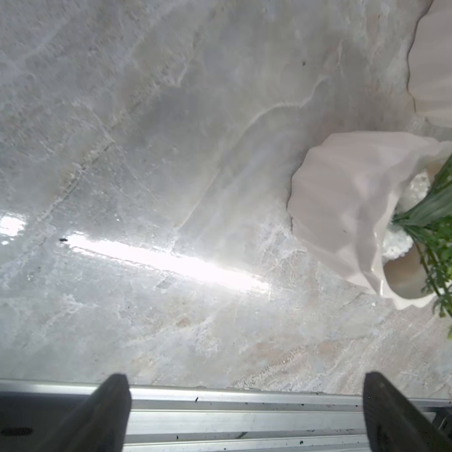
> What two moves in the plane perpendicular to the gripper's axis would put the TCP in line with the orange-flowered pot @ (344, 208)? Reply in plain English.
You'd move 2.0 in to the right and 1.0 in up.
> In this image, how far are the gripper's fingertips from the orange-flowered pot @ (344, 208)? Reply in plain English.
3.7 in, roughly.
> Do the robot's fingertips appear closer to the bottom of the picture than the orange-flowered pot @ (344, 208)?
Yes.
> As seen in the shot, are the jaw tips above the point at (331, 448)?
Yes.
